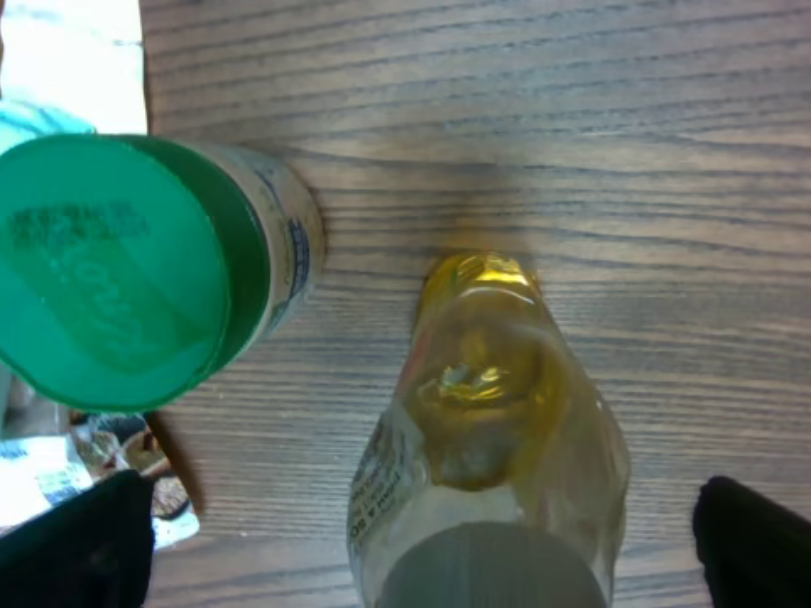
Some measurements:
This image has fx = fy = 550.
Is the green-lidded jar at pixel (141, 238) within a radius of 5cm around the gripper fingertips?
no
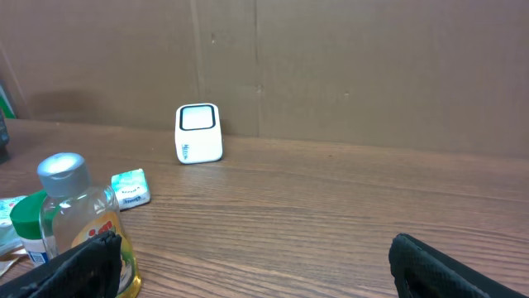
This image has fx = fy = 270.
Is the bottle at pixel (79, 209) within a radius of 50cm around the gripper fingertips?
yes
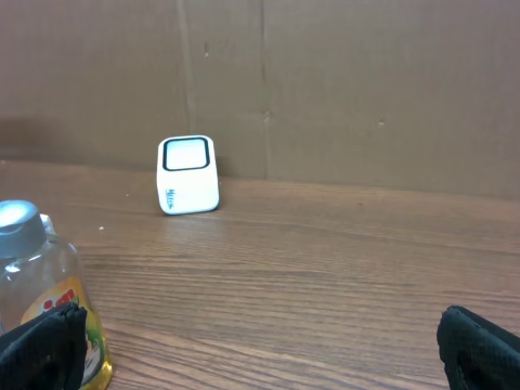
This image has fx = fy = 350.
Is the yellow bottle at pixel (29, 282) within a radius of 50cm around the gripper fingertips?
yes
